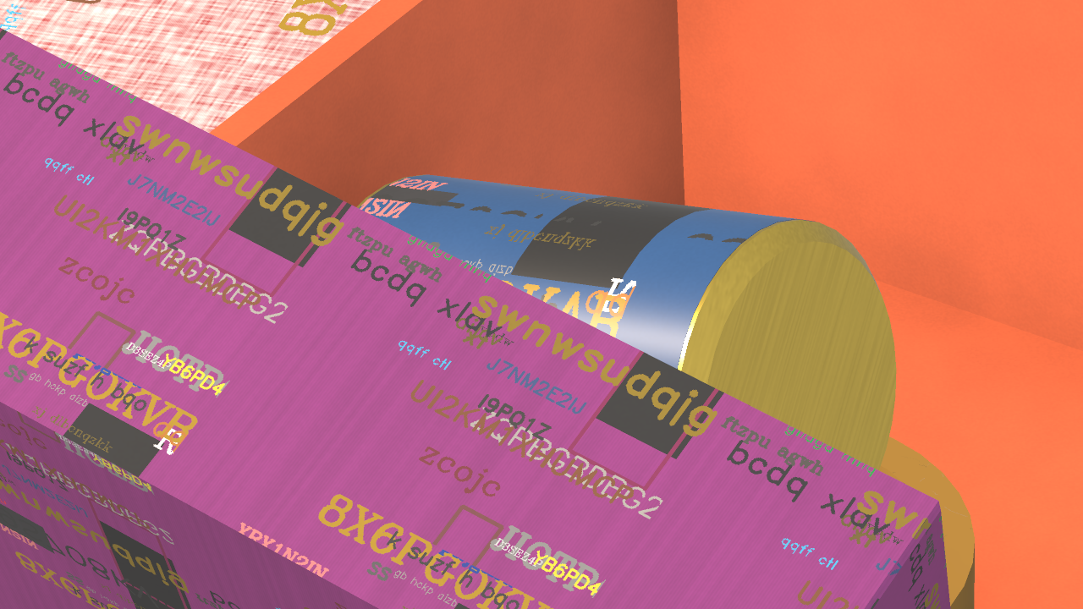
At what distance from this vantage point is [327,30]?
1.190 m

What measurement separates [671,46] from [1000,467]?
138mm

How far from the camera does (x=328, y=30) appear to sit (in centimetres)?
118.9

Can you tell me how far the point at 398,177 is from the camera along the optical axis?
3.231 ft

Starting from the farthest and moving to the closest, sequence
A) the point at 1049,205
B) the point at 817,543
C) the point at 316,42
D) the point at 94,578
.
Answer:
the point at 316,42, the point at 1049,205, the point at 94,578, the point at 817,543

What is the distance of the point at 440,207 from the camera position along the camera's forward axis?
0.931 m

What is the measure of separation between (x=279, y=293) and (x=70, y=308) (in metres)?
0.032

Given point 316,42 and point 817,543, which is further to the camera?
point 316,42

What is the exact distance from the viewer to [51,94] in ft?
2.258

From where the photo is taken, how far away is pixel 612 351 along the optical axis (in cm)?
65.0

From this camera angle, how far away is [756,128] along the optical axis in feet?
3.523

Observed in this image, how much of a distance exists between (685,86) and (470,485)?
1.476 ft

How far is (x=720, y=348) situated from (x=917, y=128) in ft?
0.613

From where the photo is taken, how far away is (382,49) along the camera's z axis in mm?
963

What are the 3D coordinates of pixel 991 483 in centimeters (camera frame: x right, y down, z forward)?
(10.3, 4.1, 100.9)

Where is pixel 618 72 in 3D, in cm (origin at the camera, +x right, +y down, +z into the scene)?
(1.8, -5.6, 105.4)

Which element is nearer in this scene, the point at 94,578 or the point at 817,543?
the point at 817,543

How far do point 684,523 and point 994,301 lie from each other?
0.435 meters

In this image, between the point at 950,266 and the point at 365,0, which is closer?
the point at 950,266

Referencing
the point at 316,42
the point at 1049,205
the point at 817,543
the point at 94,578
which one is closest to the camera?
the point at 817,543

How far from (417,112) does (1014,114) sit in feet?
0.471

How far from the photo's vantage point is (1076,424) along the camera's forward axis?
3.365 ft

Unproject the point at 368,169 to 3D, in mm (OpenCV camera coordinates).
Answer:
(-38, -30, 973)
